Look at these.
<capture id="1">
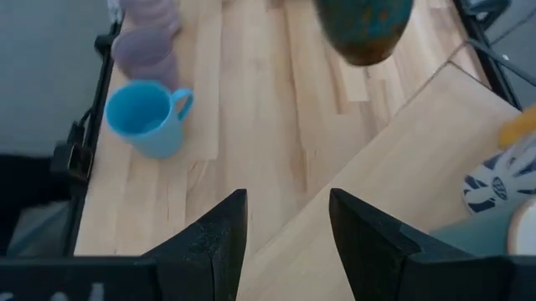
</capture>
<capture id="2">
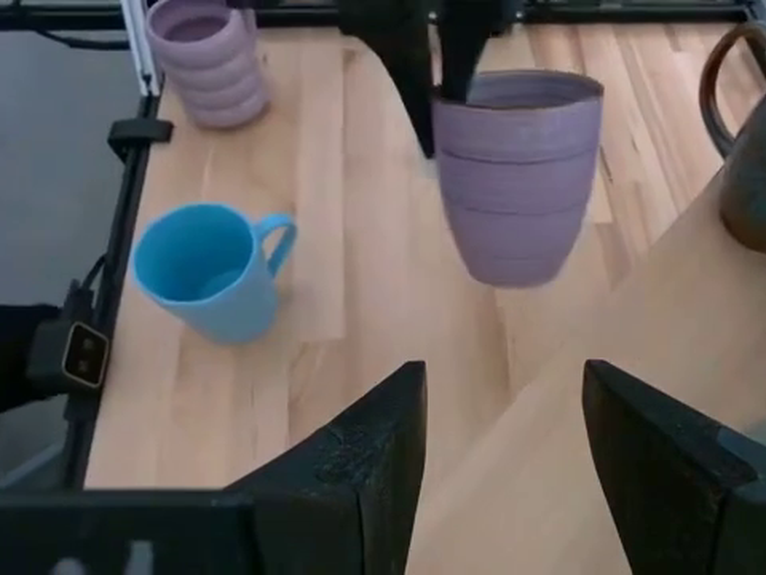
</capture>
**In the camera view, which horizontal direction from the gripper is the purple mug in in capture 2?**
right

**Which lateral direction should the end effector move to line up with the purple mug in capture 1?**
left

